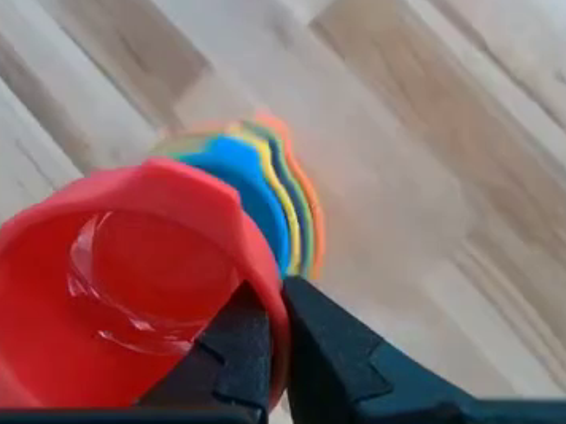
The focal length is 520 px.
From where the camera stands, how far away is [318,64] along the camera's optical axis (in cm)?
24.3

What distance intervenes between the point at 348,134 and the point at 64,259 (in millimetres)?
160

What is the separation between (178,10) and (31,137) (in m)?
0.105

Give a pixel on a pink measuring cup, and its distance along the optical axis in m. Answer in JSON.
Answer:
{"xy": [107, 297], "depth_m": 0.118}

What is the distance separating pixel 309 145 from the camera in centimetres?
24.5

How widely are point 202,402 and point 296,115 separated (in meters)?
0.200

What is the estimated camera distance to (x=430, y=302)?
0.240m

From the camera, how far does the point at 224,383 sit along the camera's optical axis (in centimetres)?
6.2

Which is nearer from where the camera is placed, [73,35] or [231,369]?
[231,369]

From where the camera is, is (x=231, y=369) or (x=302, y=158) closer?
(x=231, y=369)

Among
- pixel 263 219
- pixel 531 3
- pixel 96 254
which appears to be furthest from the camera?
pixel 531 3

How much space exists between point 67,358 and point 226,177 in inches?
3.47

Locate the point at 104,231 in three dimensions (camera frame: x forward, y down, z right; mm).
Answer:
(112, 4, -40)

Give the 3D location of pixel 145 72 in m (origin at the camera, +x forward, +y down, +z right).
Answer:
(0.255, -0.071, -0.070)

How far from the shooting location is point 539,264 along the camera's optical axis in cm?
23.3

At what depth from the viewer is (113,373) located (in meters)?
0.112

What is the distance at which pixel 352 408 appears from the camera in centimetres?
5.9

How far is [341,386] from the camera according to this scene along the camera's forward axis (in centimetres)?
6.4
